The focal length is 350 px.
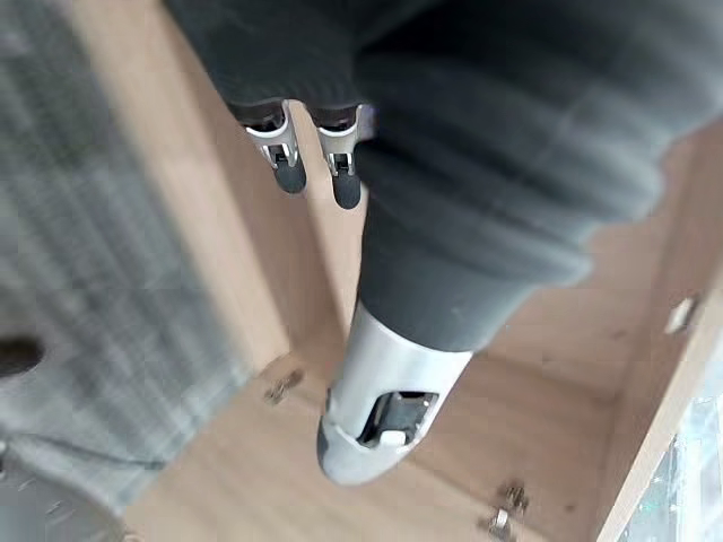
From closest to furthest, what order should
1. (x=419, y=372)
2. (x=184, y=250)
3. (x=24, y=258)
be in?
1. (x=419, y=372)
2. (x=24, y=258)
3. (x=184, y=250)

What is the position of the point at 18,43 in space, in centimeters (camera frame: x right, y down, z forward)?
(-51.4, -36.4, 50.7)

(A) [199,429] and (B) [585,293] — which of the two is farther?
(A) [199,429]

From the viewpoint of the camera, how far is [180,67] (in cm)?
62.9

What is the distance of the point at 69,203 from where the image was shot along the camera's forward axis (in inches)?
23.43

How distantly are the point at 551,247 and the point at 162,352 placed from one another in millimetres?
863

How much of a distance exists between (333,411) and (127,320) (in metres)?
0.77

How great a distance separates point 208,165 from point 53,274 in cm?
32.7

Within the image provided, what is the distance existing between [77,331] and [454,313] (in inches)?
31.18

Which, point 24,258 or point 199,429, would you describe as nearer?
point 24,258

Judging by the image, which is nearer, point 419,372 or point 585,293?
point 419,372

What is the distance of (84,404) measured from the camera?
0.67m

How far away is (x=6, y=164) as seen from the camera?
1.723 ft

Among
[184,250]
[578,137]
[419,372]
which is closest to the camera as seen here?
[578,137]

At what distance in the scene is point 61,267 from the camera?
0.60 meters

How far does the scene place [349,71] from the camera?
0.217ft

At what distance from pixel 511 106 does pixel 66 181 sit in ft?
2.50

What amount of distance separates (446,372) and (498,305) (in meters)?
0.02

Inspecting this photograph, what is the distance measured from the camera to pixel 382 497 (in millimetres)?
606

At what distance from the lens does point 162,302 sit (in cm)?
74.6

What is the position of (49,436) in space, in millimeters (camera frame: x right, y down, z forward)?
(-577, 264, 637)

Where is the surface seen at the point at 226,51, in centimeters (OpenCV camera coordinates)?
(-2.9, -5.0, 7.4)

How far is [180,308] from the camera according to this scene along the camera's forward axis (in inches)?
30.66
